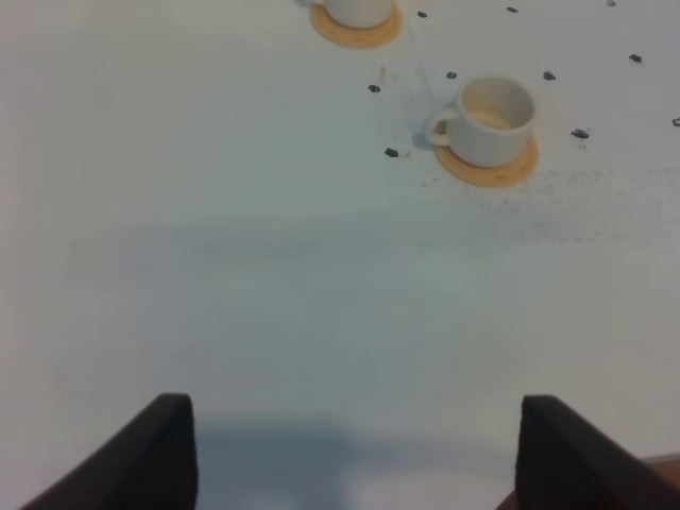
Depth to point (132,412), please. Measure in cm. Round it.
Approximately 33 cm.
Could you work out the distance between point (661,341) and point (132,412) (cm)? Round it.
Approximately 29 cm.
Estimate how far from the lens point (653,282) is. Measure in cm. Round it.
Approximately 39 cm.
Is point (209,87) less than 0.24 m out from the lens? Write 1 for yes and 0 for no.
0
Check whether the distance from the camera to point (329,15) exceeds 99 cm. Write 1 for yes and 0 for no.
0
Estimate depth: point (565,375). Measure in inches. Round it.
Approximately 14 in.
